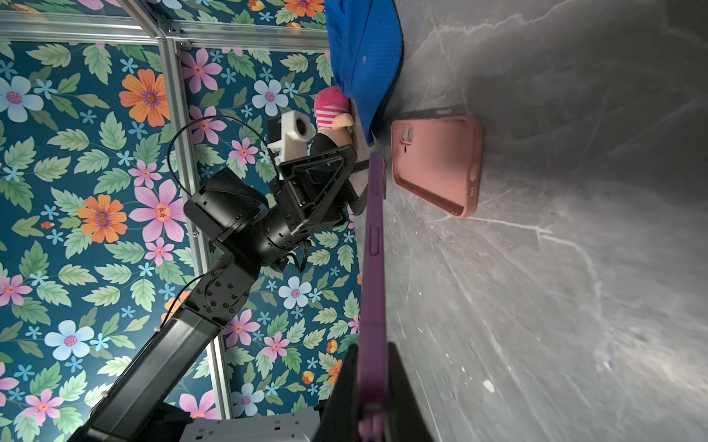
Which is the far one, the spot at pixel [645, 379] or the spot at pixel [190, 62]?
the spot at pixel [190, 62]
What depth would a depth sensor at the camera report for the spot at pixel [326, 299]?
74.2 centimetres
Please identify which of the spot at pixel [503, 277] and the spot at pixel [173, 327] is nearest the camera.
the spot at pixel [503, 277]
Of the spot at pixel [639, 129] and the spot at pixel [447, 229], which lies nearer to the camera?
the spot at pixel [639, 129]
